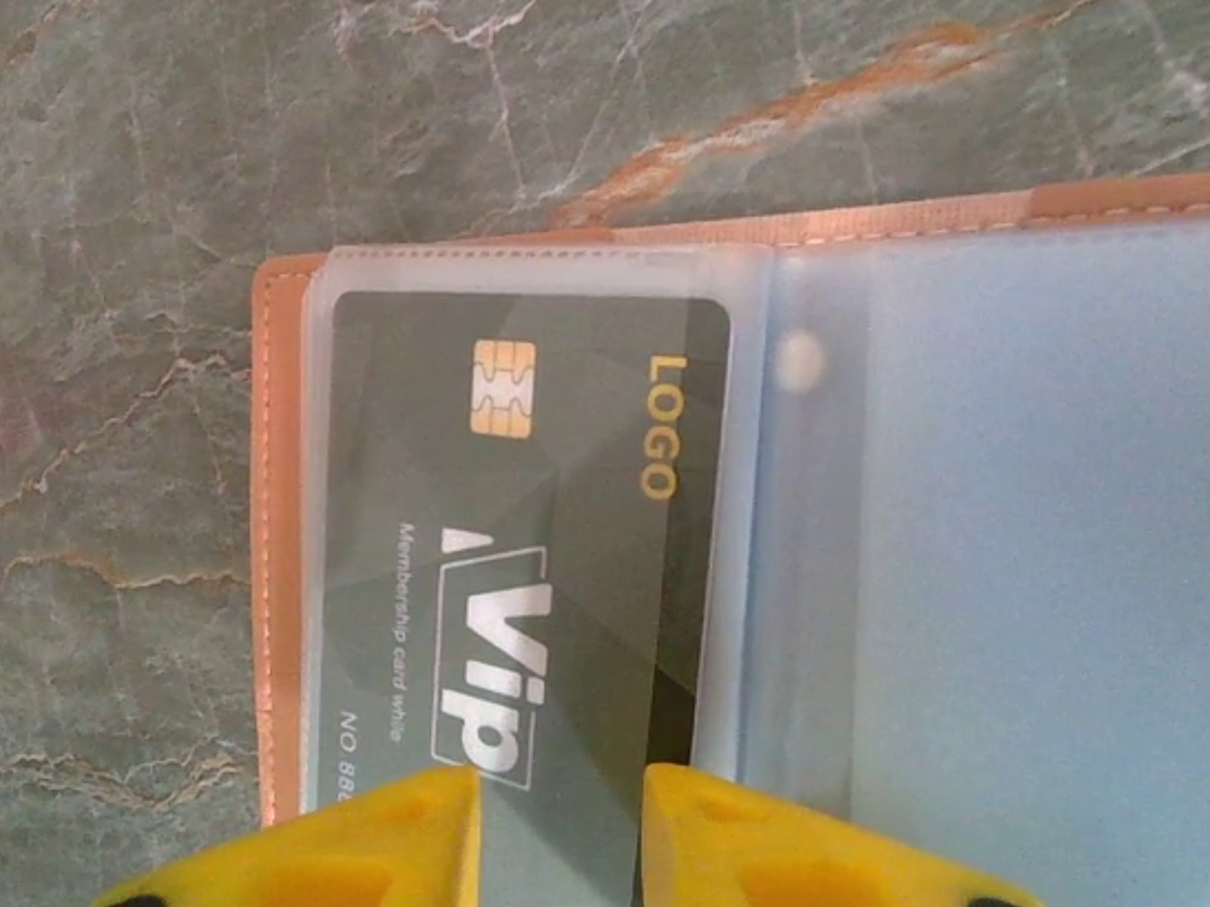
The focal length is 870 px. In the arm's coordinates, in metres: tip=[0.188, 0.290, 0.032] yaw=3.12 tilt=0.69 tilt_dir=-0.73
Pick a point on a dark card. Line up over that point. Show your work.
Dark card: at (512, 558)
Going straight down, the gripper lands at: (589, 791)
Gap right in the picture ≈ -0.011 m
Gap up in the picture ≈ 0.027 m
Picture right, in the arm's axes = (cos(yaw), sin(yaw)) = (cos(3.12), sin(3.12)) = (-1.000, 0.022)
Picture up, in the arm's axes = (-sin(yaw), cos(yaw)) = (-0.022, -1.000)
Move = gap right × picture right + gap up × picture up = -0.011 × (-1.000, 0.022) + 0.027 × (-0.022, -1.000) = (0.010, -0.027) m
Goal = tip + move = (0.188, 0.290) + (0.010, -0.027) = (0.198, 0.263) m
Length of the move = √(0.010² + (-0.027)²) = 0.029 m
Already lined up (within 0.02 m)? 0.029 ≥ 0.02, so no
